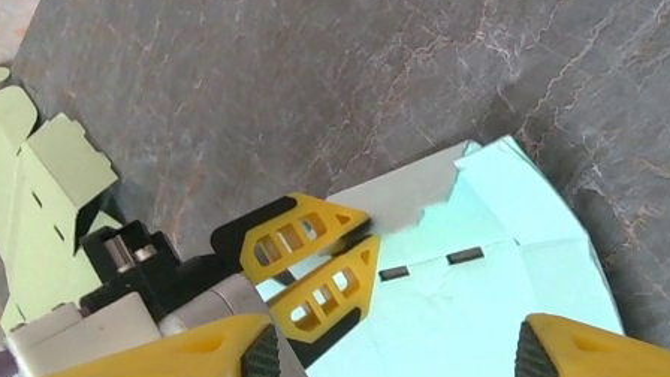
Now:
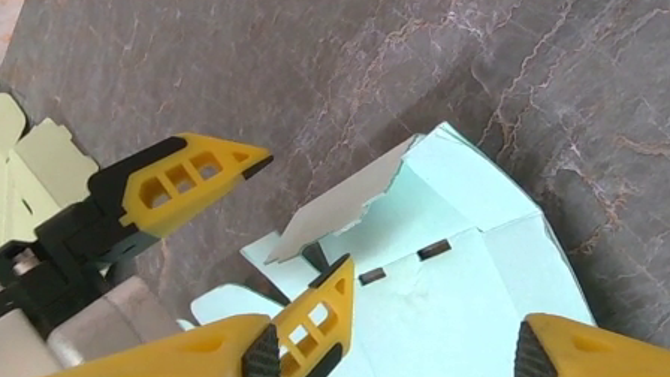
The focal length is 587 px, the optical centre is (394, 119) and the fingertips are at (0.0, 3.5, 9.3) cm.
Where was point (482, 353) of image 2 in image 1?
[496, 362]
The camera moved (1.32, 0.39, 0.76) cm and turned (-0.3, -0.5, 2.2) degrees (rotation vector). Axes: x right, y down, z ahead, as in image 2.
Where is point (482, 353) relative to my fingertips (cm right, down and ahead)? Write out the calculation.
In image 1: (496, 362)
Lens distortion: small
With the camera's turn undone = (496, 362) rotated by (0.3, 0.5, -2.2) degrees = (510, 355)
Disparity in x = 510 - 482 = 28 px
Pixels from centre = 510 - 394 = 116 px
Depth = (focal length × move right - pixels from centre × move ahead) / disparity = (587 × 1.32 - 116 × 0.76) / 28 = (774.84 - 88.16) / 28 = 686.68 / 28 = 24.5 cm
Right of the camera = (x - centre x) × depth / focal length = (482 - 394) × 24.5 / 587 = 3.7 cm
Down from the camera = (y - centre y) × depth / focal length = (353 - 119) × 24.5 / 587 = 9.8 cm
Offset = (right, down, depth) - fingertips = (3.7, 9.8, 24.5) - (0.0, 3.5, 9.3) = (3.7, 6.3, 15.2) cm
Would closing now pinch that exact spot? no
